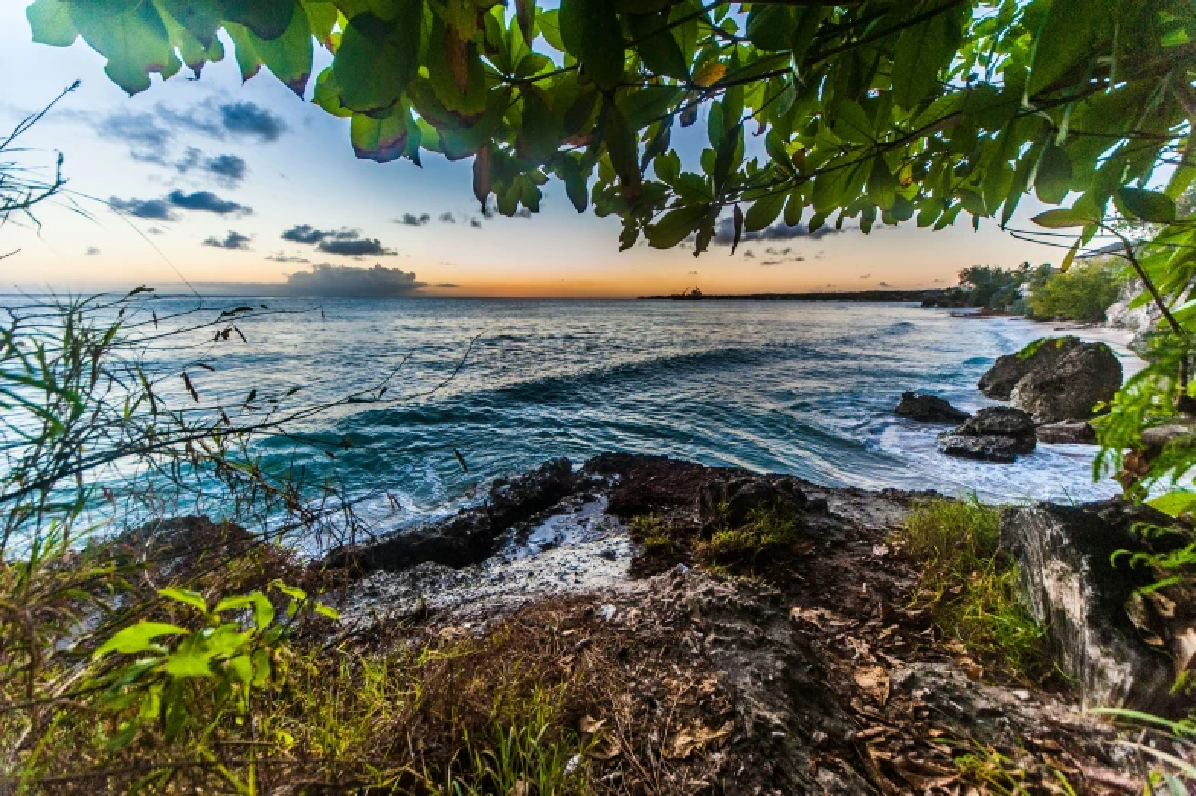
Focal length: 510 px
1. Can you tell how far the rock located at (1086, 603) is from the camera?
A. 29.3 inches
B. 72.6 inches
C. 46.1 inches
B
